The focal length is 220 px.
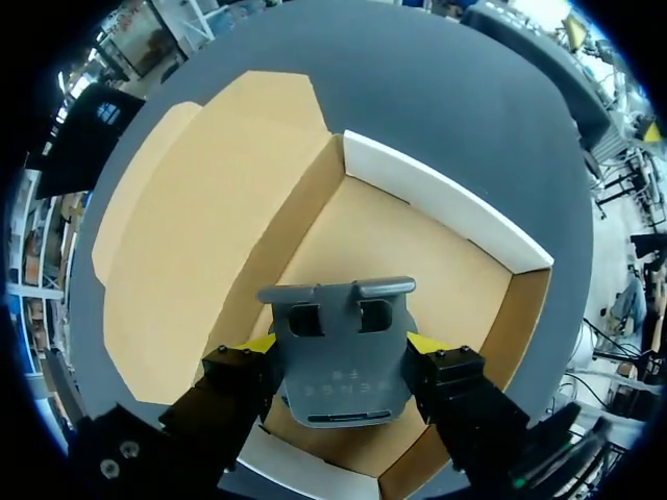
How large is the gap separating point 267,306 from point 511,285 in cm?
16.8

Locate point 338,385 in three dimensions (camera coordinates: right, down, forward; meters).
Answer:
(-0.002, 0.062, 0.094)

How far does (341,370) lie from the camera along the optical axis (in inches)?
3.71

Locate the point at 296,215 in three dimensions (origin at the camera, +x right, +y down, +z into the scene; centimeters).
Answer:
(-2.6, -2.4, 11.8)

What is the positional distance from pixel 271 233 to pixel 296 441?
0.147m

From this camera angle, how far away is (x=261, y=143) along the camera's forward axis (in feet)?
0.369

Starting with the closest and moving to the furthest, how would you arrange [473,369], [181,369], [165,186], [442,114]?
[473,369] < [181,369] < [165,186] < [442,114]

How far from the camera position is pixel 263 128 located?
114mm

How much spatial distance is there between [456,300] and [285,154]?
0.137 meters

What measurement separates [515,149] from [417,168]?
140mm

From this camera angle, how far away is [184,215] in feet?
0.356

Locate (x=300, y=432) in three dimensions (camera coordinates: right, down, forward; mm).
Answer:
(-30, 125, 117)

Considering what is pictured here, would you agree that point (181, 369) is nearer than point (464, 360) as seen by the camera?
No

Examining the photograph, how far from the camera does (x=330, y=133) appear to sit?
0.365 ft

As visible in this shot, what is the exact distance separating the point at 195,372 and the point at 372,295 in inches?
4.30

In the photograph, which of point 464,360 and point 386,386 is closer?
point 464,360

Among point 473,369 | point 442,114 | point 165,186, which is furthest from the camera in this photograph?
point 442,114

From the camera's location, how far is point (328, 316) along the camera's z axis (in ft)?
0.316

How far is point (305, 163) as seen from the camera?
0.356ft

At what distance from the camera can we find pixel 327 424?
90 mm

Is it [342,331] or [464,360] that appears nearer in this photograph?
[464,360]

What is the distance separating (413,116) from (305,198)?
120mm

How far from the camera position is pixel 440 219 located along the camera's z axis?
0.431 feet
